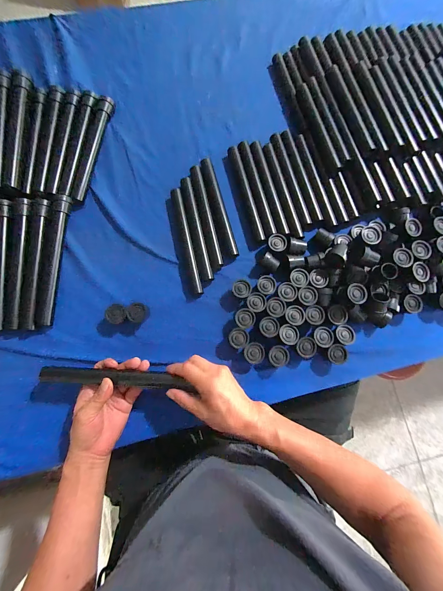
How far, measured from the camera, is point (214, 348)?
1.456ft

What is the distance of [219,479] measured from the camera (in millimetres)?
340

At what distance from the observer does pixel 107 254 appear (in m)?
0.460

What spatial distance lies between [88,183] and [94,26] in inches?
17.06

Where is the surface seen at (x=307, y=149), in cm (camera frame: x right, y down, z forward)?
(18.4, -31.5, 51.5)

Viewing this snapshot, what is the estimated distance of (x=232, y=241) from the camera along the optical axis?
47.1 cm

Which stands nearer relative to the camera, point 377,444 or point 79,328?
point 79,328

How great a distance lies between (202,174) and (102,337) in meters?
0.372

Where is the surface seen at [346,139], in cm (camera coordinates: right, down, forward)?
(25.7, -32.3, 49.3)

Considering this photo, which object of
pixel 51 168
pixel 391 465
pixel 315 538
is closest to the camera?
pixel 315 538

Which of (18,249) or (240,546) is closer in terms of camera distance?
(240,546)

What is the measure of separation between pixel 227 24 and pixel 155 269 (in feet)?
2.162

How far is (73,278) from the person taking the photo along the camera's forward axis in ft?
1.459

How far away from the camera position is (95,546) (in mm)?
337

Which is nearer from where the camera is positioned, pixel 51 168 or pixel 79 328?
pixel 79 328

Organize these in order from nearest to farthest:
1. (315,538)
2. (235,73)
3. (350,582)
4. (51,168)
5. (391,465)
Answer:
1. (350,582)
2. (315,538)
3. (51,168)
4. (235,73)
5. (391,465)

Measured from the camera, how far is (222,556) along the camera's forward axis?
0.782ft

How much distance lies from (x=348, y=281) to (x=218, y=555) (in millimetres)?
414

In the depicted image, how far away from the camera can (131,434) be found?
40.7cm

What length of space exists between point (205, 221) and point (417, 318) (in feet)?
1.459

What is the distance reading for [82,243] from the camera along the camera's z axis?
461mm

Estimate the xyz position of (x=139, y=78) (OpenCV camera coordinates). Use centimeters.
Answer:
(-19.1, -50.4, 54.5)

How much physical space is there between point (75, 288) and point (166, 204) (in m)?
0.240
